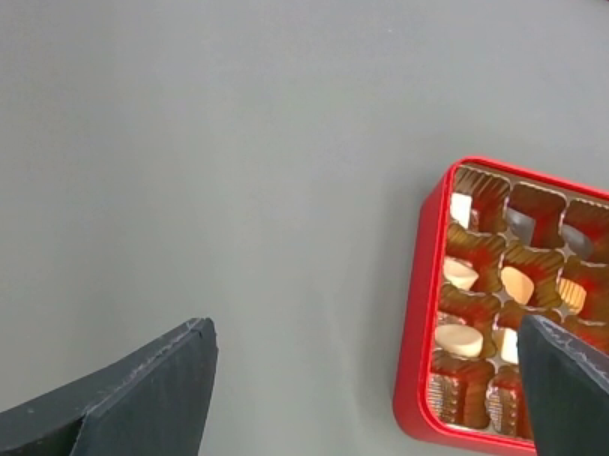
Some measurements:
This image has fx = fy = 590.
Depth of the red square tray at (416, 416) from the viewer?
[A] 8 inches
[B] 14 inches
[B]
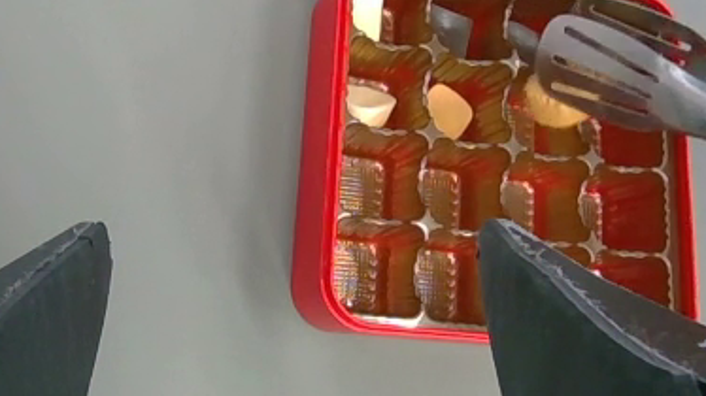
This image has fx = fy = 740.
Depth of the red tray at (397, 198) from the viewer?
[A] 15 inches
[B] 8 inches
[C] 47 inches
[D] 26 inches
[A]
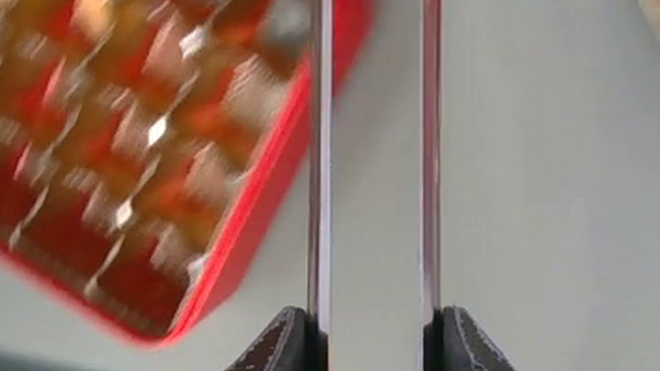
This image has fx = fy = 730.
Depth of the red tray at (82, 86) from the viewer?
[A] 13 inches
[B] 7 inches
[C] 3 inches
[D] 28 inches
[A]
